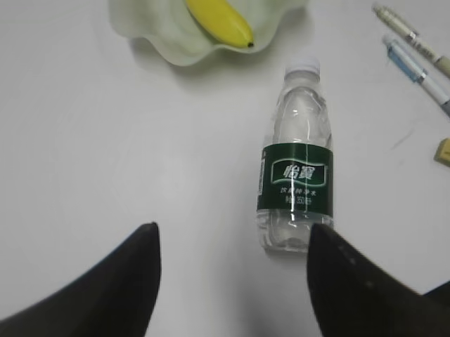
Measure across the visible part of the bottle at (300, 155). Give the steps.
Actual size: about 5.5 cm
Endpoints: (262, 155), (332, 155)
Size in pixels = 332 - 262 = 70 px
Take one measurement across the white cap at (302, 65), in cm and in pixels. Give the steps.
Actual size: about 2.9 cm
Endpoints: (287, 65), (319, 65)
Size in pixels = 319 - 287 = 32 px
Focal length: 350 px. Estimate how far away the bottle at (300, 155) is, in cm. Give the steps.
Distance = focal length * actual size / size in pixels = 350 * 5.5 / 70 = 27.5 cm
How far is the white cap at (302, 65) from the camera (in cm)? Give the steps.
Distance = focal length * actual size / size in pixels = 350 * 2.9 / 32 = 31.7 cm
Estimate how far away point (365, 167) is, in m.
0.32
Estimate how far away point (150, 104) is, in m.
0.35
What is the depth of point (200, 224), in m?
0.30
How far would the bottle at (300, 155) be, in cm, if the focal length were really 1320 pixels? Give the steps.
Distance = focal length * actual size / size in pixels = 1320 * 5.5 / 70 = 103.7 cm
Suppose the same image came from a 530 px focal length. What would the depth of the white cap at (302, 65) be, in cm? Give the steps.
Distance = focal length * actual size / size in pixels = 530 * 2.9 / 32 = 48.0 cm
